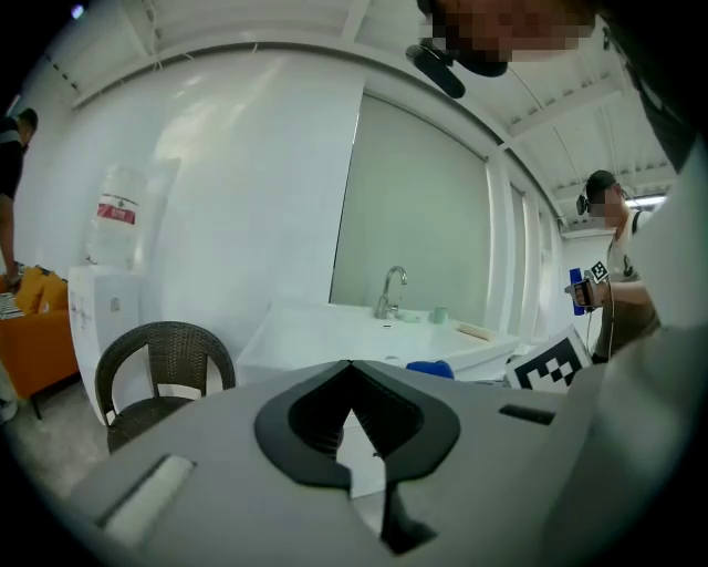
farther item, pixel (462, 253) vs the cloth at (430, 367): pixel (462, 253)
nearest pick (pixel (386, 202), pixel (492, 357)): pixel (492, 357)
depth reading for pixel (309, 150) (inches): 31.8
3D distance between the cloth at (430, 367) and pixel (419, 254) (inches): 45.4
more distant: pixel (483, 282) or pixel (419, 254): pixel (483, 282)
